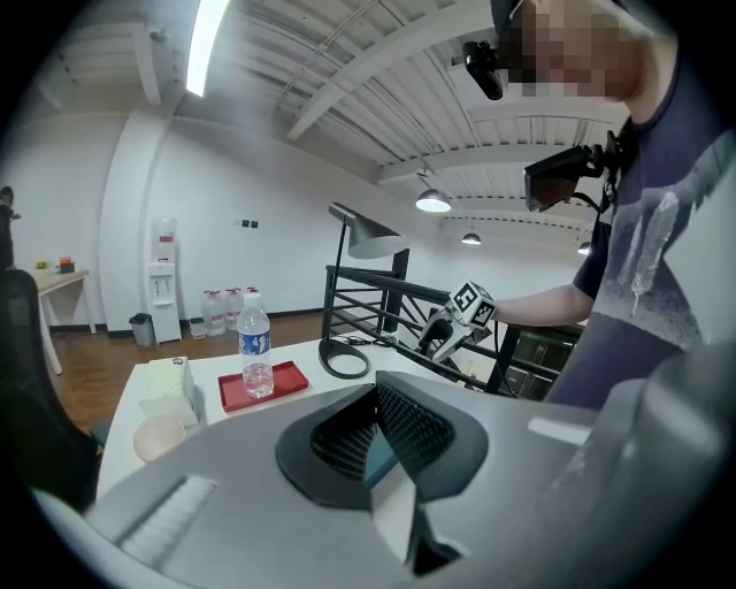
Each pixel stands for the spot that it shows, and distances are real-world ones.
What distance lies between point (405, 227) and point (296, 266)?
2.648 metres

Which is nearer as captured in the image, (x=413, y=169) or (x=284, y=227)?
(x=284, y=227)

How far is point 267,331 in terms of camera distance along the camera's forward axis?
29.9 centimetres

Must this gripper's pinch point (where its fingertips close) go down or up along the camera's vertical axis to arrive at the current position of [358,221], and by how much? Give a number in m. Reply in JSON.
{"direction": "up", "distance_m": 0.228}

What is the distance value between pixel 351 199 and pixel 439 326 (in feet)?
9.865

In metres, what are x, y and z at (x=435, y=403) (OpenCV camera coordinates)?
(0.026, 0.046, 0.063)

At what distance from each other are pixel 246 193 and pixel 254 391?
250.7 centimetres

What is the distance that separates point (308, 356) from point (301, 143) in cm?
297.5

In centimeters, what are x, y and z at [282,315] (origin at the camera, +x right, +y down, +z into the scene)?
(-137.5, 37.6, 248.0)

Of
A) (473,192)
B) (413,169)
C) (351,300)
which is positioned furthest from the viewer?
(473,192)

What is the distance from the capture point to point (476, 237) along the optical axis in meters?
3.656

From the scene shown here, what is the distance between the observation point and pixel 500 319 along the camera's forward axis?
0.352m

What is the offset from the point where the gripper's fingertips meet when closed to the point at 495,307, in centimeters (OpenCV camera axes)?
(25.8, -1.8, 22.1)

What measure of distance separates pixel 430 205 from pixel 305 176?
187.7 cm

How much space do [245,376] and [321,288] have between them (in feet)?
8.588

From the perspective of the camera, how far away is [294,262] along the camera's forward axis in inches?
96.56

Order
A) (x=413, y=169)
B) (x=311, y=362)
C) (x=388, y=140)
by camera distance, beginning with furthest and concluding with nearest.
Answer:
1. (x=413, y=169)
2. (x=388, y=140)
3. (x=311, y=362)

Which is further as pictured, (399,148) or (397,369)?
(399,148)

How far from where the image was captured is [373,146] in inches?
92.40

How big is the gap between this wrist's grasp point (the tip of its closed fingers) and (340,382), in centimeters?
37.8

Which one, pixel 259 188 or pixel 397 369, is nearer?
pixel 397 369

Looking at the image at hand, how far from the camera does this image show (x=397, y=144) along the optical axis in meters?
2.176

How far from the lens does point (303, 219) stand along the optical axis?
7.835ft

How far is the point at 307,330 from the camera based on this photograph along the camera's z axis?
2.323m

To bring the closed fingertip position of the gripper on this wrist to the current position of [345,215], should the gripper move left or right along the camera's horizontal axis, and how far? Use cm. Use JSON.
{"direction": "left", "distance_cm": 8.3}

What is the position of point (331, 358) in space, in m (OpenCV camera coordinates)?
(-0.129, 0.214, 0.527)

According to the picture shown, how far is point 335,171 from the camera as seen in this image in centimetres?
252.2
